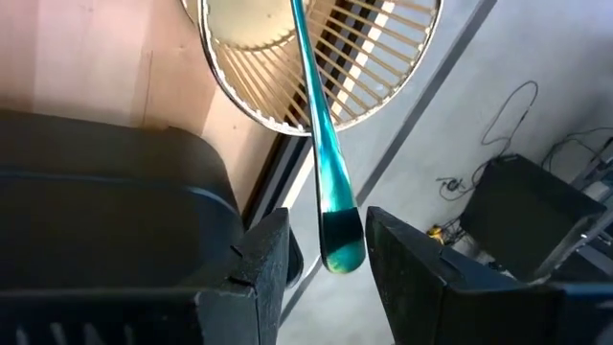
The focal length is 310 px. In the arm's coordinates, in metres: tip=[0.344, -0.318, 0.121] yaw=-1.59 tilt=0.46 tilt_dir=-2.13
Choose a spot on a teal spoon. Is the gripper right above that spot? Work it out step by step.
Teal spoon: at (329, 207)
Spot straight below the gripper: (331, 225)
Offset right in the picture ≈ -0.005 m
Offset up in the picture ≈ 0.015 m
Picture right, in the arm's axes = (cos(yaw), sin(yaw)) = (cos(-1.59), sin(-1.59)) = (-0.019, -1.000)
Picture up, in the arm's axes = (-sin(yaw), cos(yaw)) = (1.000, -0.019)
Move = offset right · picture right + offset up · picture up = -0.005 · (-0.019, -1.000) + 0.015 · (1.000, -0.019) = (0.015, 0.005) m
New position = tip + move = (0.344, -0.318) + (0.015, 0.005) = (0.359, -0.313) m
Length of the move = √(0.015² + 0.005²) = 0.016 m
Lined up (within 0.02 m)? 0.016 < 0.02, so yes
